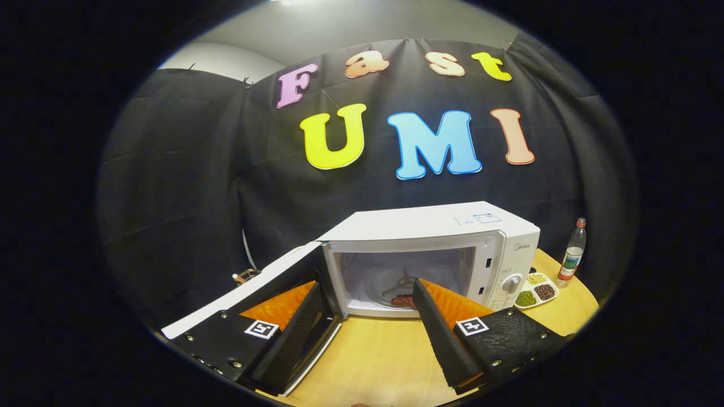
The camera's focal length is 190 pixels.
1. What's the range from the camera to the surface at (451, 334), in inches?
2.5 in
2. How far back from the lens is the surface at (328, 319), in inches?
12.4 in
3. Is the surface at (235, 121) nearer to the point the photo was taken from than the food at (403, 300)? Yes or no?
no
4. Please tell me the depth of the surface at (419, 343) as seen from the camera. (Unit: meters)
0.248 m
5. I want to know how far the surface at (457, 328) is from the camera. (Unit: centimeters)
6.6 cm
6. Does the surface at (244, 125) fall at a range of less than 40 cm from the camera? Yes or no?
no
